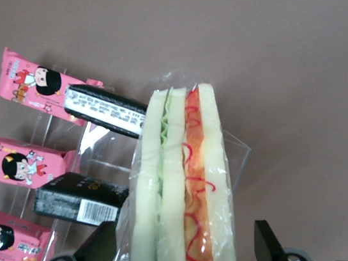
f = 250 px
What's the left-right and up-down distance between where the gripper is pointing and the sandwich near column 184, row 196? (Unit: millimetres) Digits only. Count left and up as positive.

(0, 25)

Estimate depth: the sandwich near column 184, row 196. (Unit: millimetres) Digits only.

134

